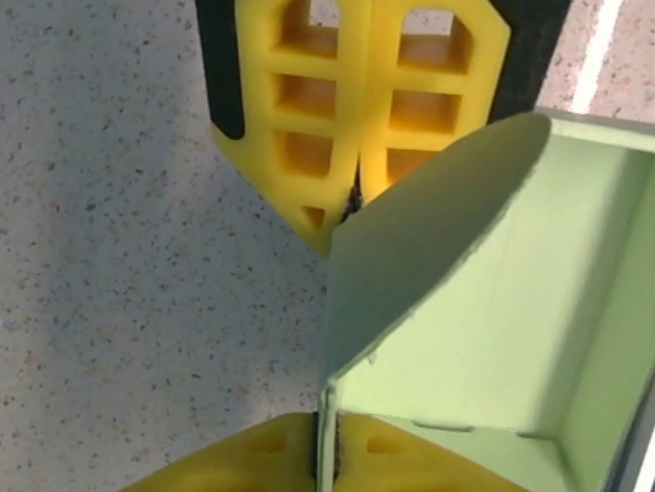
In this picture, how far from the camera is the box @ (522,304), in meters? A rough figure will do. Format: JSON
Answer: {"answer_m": 0.25}
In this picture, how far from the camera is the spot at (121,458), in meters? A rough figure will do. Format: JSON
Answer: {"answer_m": 0.31}
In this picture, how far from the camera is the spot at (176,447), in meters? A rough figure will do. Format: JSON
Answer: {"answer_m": 0.31}
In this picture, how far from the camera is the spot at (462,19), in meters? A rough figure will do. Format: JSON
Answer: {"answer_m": 0.09}
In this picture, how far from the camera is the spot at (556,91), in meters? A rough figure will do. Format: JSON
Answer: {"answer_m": 0.28}
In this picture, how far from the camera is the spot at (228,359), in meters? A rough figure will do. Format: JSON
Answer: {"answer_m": 0.30}
